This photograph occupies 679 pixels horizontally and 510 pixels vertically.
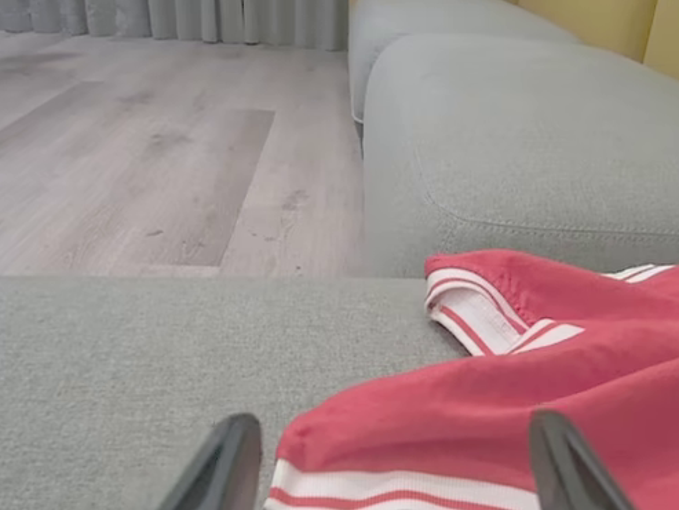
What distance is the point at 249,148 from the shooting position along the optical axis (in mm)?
1946

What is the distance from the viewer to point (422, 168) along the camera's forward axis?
2.377 ft

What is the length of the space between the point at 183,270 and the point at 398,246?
2.145 feet

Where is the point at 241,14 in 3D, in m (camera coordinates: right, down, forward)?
(-0.463, -1.149, 3.572)

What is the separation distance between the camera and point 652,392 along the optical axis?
0.21 meters

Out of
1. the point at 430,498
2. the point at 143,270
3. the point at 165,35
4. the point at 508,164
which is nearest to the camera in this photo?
the point at 430,498

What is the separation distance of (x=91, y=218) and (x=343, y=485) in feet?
4.44

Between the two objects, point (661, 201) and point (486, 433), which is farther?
point (661, 201)

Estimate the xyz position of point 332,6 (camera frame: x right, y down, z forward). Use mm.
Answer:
(-22, -1195, 3561)

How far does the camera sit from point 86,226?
4.612 ft

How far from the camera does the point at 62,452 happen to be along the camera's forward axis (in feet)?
0.77

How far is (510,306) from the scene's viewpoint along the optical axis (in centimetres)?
31.1

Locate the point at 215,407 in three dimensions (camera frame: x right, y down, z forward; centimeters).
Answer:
(-4.8, 5.9, 25.8)

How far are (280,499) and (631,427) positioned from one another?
116 mm

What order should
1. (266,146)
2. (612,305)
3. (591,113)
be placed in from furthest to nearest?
(266,146)
(591,113)
(612,305)

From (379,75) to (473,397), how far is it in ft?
3.88

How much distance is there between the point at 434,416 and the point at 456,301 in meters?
0.12

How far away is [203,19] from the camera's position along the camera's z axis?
3573mm

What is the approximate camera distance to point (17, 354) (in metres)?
0.30

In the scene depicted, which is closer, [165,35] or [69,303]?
[69,303]

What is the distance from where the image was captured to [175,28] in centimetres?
359.1

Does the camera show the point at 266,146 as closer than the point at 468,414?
No

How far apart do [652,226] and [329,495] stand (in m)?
0.51
